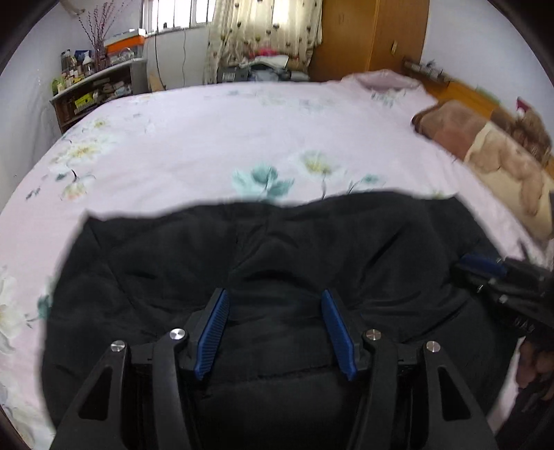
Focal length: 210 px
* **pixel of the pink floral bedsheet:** 215,145
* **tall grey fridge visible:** no
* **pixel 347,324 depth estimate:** 3.2 in
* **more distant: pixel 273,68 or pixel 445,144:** pixel 273,68
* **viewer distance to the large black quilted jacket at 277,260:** 5.3 in
